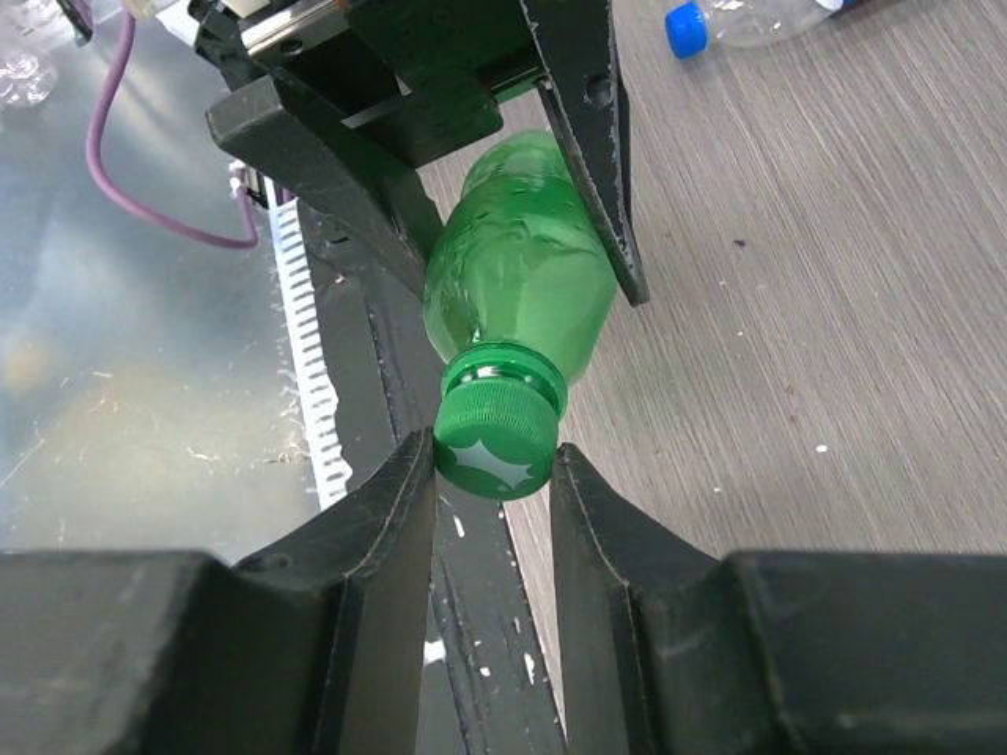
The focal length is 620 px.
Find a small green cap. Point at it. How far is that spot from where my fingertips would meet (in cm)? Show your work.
Where the fingertips would meet: at (494, 451), depth ≈ 14.9 cm
Small green cap: at (497, 428), depth ≈ 13.4 cm
Ahead = object depth - fingertip depth = 13.4 - 14.9 = -1.5 cm
Right of the fingertips ≈ 0.1 cm
Down from the fingertips ≈ -0.7 cm
Total distance = √(ahead² + right² + down²) = √((-1.5)² + 0.1² + (-0.7)²) = 1.7 cm
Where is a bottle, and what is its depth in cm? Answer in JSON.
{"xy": [520, 294], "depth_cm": 16.6}
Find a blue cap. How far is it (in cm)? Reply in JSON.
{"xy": [694, 32], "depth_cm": 38.8}
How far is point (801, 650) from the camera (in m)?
0.030
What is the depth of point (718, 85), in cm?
40.9
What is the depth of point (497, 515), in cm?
39.3
